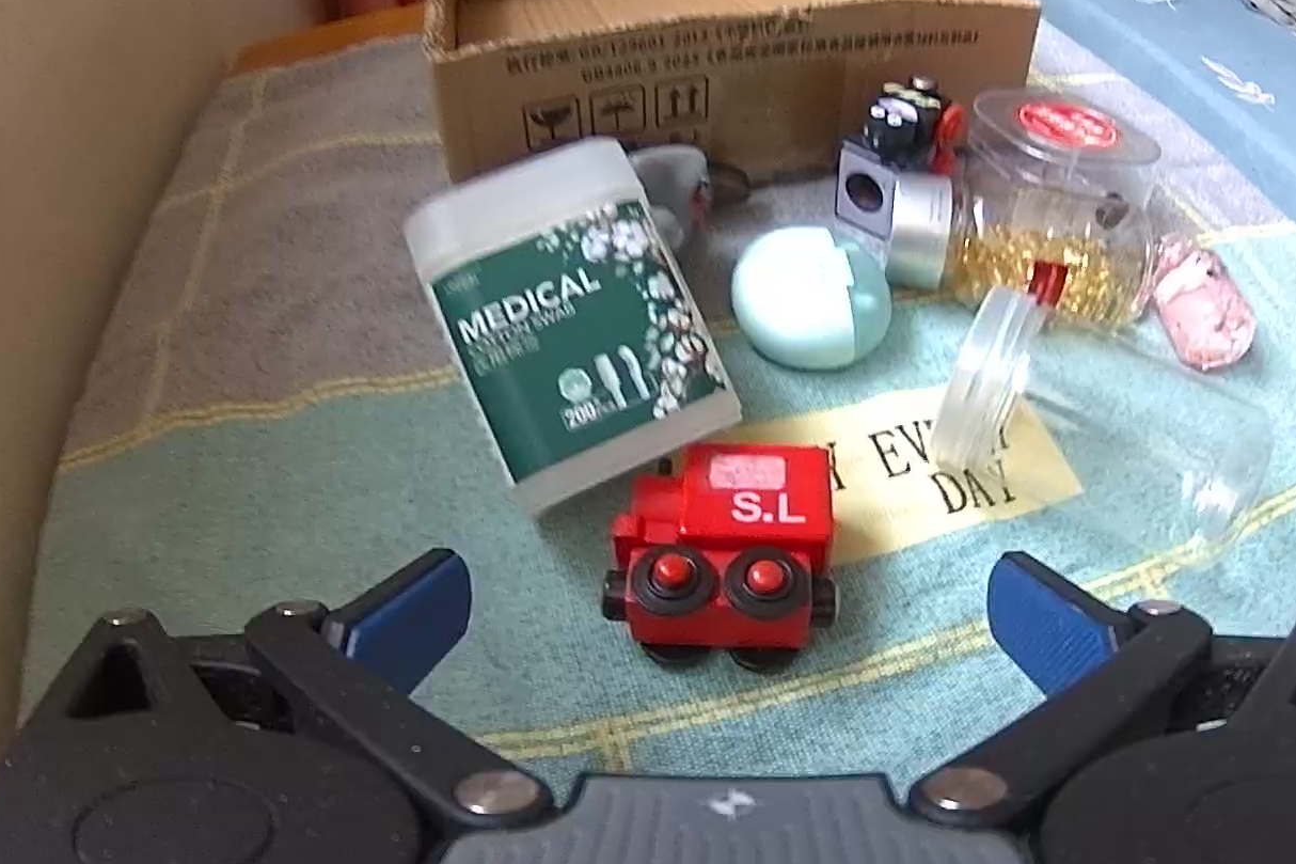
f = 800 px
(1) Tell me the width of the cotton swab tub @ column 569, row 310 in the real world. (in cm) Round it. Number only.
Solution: 6
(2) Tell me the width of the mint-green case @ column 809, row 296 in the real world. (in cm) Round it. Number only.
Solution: 5
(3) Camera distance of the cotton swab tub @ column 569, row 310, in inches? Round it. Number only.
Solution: 7
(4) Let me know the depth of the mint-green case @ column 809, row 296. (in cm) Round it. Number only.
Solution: 24
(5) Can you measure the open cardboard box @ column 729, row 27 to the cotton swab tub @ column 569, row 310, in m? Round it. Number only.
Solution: 0.14
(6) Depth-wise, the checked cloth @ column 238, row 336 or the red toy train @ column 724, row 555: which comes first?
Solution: red toy train
